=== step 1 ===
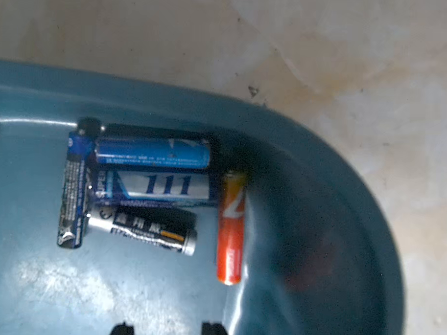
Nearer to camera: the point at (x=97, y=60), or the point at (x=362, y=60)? The point at (x=97, y=60).
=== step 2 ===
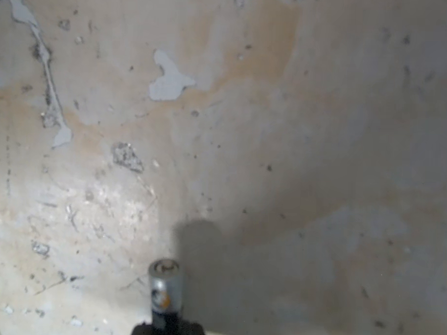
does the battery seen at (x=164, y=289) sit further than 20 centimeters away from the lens No.
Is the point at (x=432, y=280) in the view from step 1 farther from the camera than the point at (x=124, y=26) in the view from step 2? Yes.
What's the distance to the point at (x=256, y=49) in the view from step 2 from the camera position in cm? Approximately 8.0 centimeters.
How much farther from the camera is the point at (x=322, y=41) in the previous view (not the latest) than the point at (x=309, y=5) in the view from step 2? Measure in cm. 5.9 centimeters.
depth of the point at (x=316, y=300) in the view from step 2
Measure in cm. Approximately 9.9 centimeters.
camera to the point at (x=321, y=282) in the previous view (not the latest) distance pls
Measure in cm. Approximately 10.6 centimeters.
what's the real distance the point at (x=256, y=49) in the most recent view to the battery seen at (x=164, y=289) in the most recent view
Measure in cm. Approximately 5.9 centimeters.
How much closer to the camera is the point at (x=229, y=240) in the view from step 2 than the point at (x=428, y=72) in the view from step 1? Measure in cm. 5.3 centimeters.
